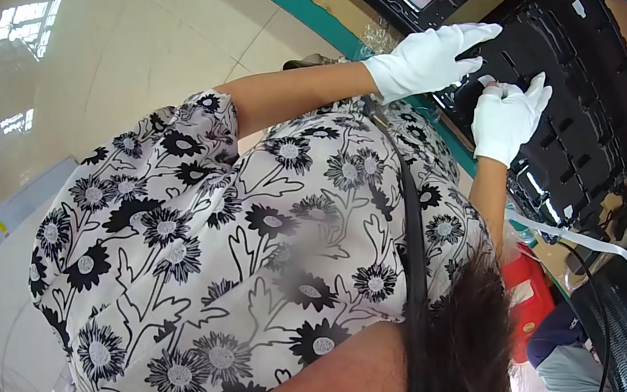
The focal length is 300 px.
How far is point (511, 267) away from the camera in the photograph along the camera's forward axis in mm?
1381

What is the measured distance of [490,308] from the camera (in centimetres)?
15.2

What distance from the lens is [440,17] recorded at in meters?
0.29

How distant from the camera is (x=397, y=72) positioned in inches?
11.54

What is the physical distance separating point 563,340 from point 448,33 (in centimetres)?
141.3

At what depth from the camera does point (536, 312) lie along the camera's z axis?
3.733 feet

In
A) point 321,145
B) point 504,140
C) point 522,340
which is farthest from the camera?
point 522,340

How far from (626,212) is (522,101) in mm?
601

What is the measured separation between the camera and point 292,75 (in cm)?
29.5

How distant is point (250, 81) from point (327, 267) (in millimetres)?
227

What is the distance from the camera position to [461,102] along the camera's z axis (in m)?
0.36

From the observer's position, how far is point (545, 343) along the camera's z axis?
926 mm

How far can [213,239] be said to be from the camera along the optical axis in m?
0.12

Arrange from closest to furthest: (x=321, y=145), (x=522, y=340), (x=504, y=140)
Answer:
(x=321, y=145), (x=504, y=140), (x=522, y=340)

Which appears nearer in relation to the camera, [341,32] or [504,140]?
[504,140]

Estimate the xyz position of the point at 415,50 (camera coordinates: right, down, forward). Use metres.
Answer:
(0.105, -0.160, 0.280)

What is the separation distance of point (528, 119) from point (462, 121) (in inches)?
3.91

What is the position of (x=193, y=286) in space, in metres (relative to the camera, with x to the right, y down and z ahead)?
(-0.048, 0.035, 0.107)

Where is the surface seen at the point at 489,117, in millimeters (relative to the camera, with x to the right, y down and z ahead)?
(195, -93, 286)

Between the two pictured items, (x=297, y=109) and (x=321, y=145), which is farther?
(x=297, y=109)

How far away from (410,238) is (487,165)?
194mm

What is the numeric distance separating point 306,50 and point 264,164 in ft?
3.89
